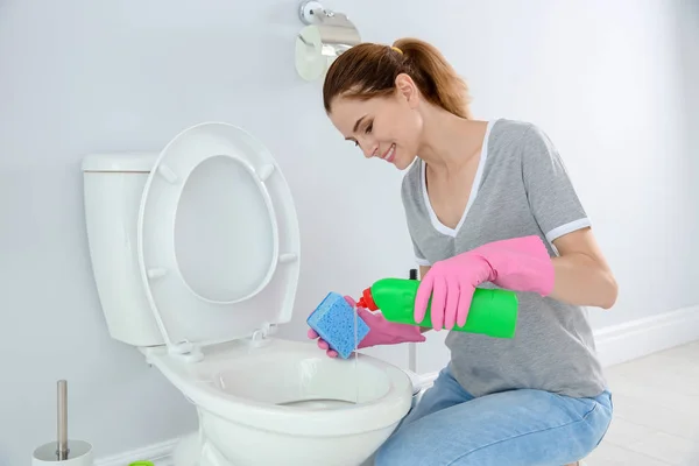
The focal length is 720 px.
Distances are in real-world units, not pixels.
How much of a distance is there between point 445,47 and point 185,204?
3.25 ft

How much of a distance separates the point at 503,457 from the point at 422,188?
1.68 feet

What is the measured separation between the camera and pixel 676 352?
110 inches

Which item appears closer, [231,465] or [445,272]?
[445,272]

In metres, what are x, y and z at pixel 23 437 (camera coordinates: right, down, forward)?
(-0.64, 0.40, 1.42)

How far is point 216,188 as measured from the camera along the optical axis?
1.41 meters

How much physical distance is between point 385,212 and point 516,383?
0.82m

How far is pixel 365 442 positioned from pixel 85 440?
71 cm

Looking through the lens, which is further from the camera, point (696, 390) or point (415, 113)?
point (696, 390)

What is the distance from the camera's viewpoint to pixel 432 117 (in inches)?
49.7

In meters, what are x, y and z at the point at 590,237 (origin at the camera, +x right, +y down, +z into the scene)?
(0.36, 0.01, 1.10)

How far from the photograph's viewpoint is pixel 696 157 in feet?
9.68

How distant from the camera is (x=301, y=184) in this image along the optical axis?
1758 mm

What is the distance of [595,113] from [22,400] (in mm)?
1990

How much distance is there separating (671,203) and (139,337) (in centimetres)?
223

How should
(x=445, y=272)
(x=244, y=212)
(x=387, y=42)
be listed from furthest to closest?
(x=387, y=42)
(x=244, y=212)
(x=445, y=272)

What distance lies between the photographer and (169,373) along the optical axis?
1271mm

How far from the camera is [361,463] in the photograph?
1.11 metres

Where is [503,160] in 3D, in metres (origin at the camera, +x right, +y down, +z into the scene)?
(0.25, -0.12, 1.18)

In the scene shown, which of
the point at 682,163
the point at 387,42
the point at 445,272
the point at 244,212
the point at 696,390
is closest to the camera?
the point at 445,272

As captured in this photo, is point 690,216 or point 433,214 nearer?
point 433,214

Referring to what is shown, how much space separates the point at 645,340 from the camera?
2715 millimetres

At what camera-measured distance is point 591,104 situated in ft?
8.15
